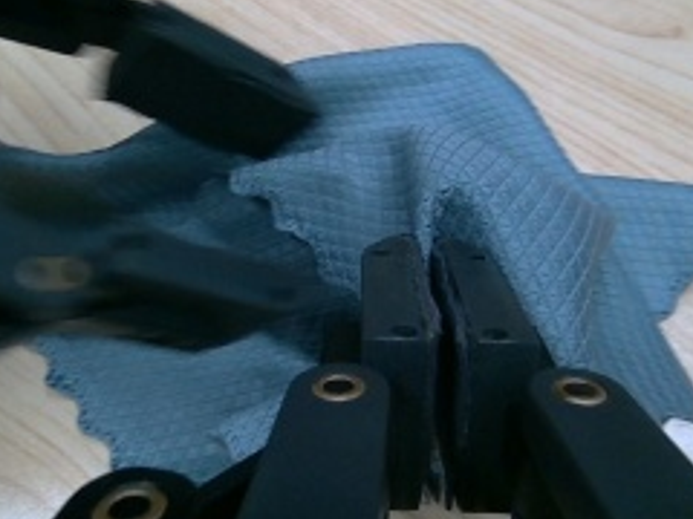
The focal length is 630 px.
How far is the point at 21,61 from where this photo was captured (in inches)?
7.71

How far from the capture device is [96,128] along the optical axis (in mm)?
182

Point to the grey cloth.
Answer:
[454, 171]

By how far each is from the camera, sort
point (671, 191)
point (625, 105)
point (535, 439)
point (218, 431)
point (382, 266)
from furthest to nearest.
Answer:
1. point (625, 105)
2. point (671, 191)
3. point (218, 431)
4. point (382, 266)
5. point (535, 439)

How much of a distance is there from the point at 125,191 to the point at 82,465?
0.064 meters

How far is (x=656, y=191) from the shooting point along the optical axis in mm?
153

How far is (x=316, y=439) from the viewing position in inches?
2.39

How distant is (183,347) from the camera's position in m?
0.099

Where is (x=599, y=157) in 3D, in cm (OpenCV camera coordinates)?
(6.9, -2.8, 16.9)

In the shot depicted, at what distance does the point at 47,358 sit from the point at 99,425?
0.085 ft

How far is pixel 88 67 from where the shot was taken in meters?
0.193

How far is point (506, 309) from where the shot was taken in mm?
80

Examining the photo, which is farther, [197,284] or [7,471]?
[7,471]

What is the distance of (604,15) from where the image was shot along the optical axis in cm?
19.5

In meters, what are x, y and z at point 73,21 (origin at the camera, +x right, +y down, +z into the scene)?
(-0.044, -0.038, 0.103)

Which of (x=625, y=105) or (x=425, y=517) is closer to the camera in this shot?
(x=425, y=517)

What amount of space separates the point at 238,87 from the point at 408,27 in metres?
0.103

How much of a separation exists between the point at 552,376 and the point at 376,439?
0.024m
